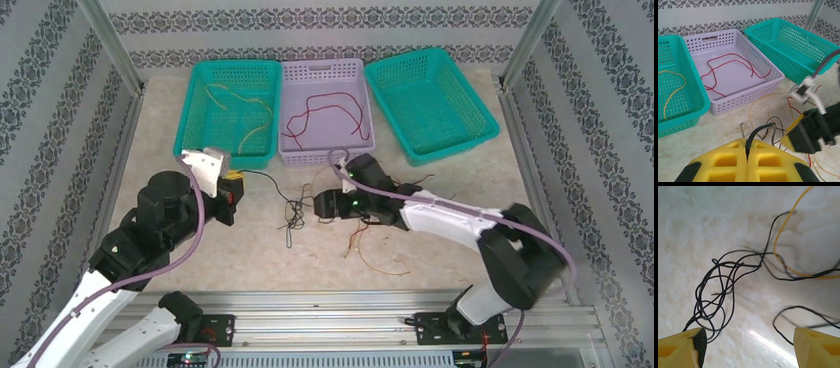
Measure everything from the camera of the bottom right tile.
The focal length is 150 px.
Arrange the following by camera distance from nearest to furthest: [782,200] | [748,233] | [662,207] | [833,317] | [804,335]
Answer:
1. [804,335]
2. [833,317]
3. [782,200]
4. [748,233]
5. [662,207]

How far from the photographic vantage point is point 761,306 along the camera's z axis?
177mm

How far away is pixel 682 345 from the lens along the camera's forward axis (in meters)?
0.068

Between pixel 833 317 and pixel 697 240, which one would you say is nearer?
pixel 833 317

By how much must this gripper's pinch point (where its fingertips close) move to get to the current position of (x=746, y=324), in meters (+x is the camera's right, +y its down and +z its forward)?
(-0.003, 0.023, 0.093)

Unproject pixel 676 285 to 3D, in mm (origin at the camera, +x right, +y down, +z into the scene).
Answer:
(-138, 16, 280)

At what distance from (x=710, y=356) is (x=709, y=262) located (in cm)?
13.9

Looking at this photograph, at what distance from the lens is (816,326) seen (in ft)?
0.465

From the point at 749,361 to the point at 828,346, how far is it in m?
0.133

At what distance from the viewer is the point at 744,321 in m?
0.188

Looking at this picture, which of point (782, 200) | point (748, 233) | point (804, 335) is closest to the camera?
point (804, 335)

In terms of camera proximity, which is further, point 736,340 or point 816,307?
point 736,340

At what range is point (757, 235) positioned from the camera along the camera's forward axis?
19.0 centimetres

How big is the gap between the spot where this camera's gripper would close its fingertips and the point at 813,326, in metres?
0.081

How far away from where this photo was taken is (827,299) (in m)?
0.139

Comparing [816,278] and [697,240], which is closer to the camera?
[816,278]

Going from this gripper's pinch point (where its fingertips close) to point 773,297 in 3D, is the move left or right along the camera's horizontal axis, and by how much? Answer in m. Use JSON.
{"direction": "right", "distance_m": 0.027}

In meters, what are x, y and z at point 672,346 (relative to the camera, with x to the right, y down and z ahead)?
(-0.037, 0.033, 0.070)

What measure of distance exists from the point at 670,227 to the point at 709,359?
0.265 metres

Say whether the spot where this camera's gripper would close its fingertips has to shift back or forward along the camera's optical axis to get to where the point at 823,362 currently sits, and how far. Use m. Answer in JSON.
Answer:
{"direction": "back", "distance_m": 0.036}

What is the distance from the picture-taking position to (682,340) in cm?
7.3

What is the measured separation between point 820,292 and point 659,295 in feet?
1.010

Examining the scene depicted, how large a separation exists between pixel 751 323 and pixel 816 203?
15.2 cm

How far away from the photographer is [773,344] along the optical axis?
0.164 meters

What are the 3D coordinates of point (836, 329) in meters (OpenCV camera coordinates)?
(0.079, 0.047, 0.133)

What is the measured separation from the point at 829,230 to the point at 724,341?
0.604 ft

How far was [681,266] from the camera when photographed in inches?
10.81
